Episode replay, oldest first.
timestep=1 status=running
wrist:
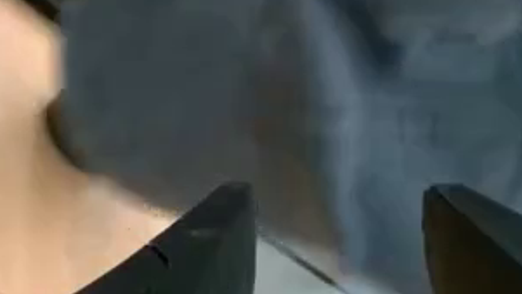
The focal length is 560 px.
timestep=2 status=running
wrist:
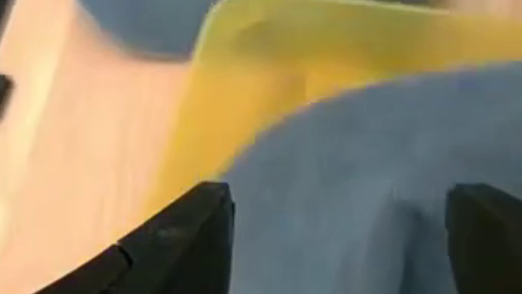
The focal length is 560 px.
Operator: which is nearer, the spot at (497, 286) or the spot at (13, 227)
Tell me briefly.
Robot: That's the spot at (497, 286).
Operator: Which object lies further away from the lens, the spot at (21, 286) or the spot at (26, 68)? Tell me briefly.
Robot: The spot at (26, 68) is the farther one.
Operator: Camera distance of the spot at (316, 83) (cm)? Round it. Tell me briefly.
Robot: Around 27 centimetres.
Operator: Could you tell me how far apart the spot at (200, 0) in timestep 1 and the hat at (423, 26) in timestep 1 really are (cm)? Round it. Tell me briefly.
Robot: They're about 7 centimetres apart.
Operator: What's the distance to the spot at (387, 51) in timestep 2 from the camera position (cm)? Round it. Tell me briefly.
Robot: Around 25 centimetres.
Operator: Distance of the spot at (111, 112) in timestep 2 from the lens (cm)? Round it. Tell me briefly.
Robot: It's roughly 30 centimetres from the lens.
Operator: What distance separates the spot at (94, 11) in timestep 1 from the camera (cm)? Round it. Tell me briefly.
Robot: It's about 18 centimetres away.
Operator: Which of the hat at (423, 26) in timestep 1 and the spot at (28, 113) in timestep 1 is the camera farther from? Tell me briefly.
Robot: The spot at (28, 113) in timestep 1 is further.
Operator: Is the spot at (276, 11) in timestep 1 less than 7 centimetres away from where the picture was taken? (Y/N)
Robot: N
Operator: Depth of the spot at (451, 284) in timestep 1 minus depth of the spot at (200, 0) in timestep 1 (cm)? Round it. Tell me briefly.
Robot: That's about -8 centimetres.
